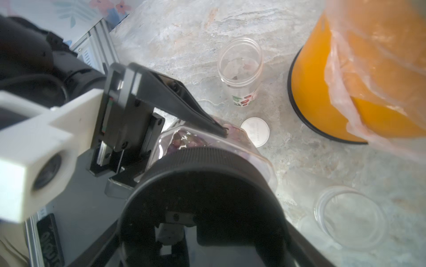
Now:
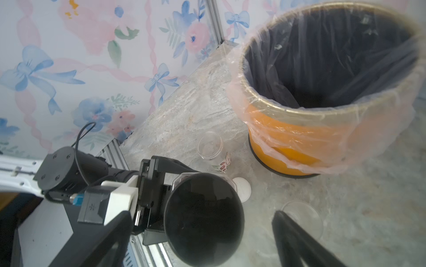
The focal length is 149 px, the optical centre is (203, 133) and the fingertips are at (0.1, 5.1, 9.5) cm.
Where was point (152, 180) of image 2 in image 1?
[126, 110]
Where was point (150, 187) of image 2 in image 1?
[122, 121]
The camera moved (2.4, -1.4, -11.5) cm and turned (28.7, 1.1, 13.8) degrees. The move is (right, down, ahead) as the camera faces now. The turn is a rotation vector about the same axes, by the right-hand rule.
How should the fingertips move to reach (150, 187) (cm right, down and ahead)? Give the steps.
Match in image 1: (122, 121)
Lens distortion: small, but non-square pixels can throw off triangulation
Depth ≈ 22.7 cm
Right of the camera ≈ -8.1 cm
Down from the camera ≈ 7.7 cm
From the fingertips = (right, down, depth) - fingertips = (-8.1, 7.7, 22.7) - (0.1, 5.1, 9.5) = (-8.2, 2.6, 13.2) cm
Would the fingertips close on that exact spot? no
